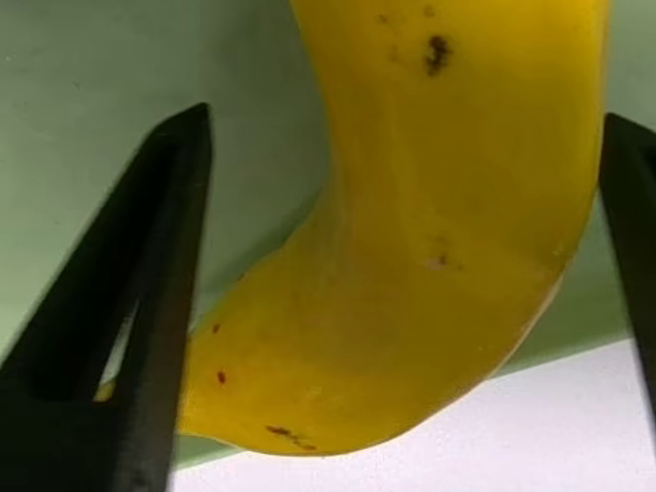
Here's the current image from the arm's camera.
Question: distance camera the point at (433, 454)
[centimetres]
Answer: 22.2 centimetres.

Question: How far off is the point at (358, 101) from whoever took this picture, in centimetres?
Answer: 9.3 centimetres.

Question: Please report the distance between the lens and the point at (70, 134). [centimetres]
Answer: 13.7 centimetres.

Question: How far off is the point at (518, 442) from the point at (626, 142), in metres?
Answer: 0.120 metres.

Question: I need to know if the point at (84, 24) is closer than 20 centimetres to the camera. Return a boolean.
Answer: True

